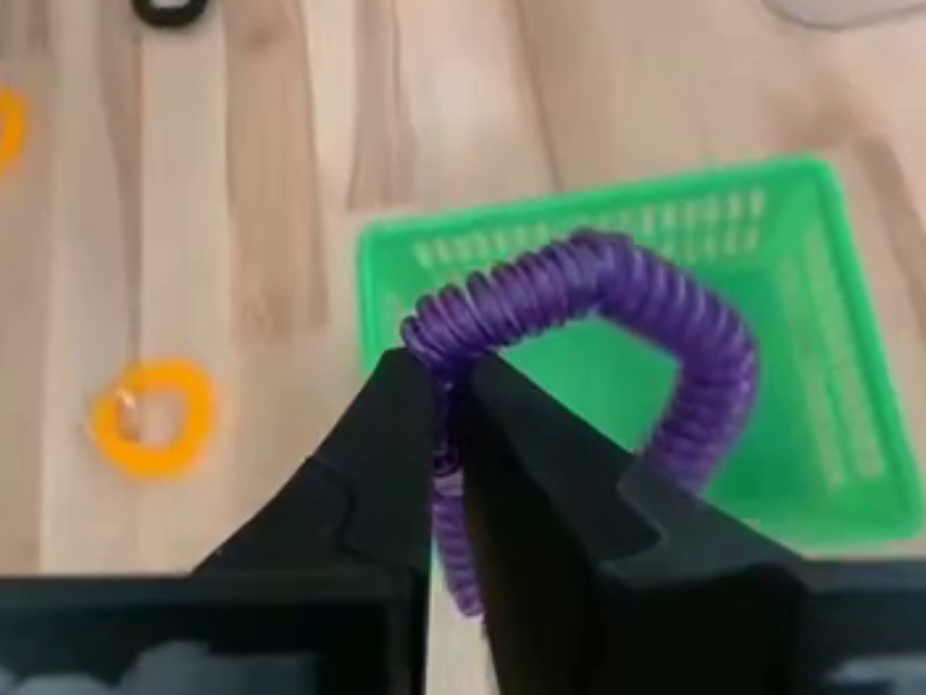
Scanning the image like a line of Arabic text, which would you come to first, the orange spring keychain seen at (x=174, y=375) or the purple spring keychain seen at (x=595, y=272)?
Answer: the purple spring keychain
From the camera's view, would pushing the orange spring keychain seen at (x=174, y=375) on its left side make it slide toward the purple spring keychain seen at (x=595, y=272)?
Answer: yes
Dragging the green basket seen at (x=816, y=480) to the left in the image: toward the centre or away from the centre?
Answer: toward the centre
Does `assert z(the purple spring keychain seen at (x=595, y=272)) >= z(the orange spring keychain seen at (x=174, y=375))` pass, with z the distance along the camera's optical axis?
Answer: no
